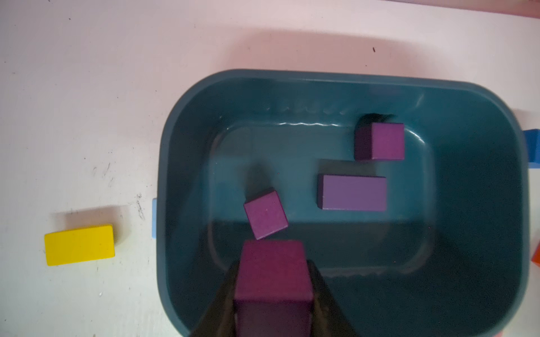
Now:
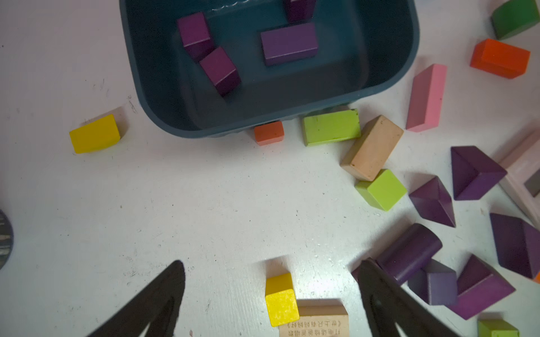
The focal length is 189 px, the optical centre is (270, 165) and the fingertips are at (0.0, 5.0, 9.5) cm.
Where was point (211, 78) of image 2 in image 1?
[253, 229]
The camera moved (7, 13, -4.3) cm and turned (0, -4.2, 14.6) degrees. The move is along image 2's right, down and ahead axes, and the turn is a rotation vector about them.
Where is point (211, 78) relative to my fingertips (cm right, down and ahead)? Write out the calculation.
Same point in image 1: (253, 229)
Lens distortion: small
Without the rotation = (253, 229) rotated by (0, 4.2, -14.6) degrees = (283, 229)
Shift in y = 229 - 78 = 151 px
Pixels from centre = 229 - 165 = 64 px
Depth = (focal length × move down - pixels from centre × move ahead) / shift = (189 × 13 - 64 × (-4.3)) / 151 = (2457 - (-275.2)) / 151 = 2732.2 / 151 = 18.1 cm
Right of the camera ≈ -5.7 cm
Down from the camera ≈ -7.9 cm
Offset = (right, down, depth) - fingertips = (-5.7, -7.9, 18.1) - (0.0, 5.0, 9.5) = (-5.7, -12.9, 8.6) cm
Is that point where the fingertips would close? no
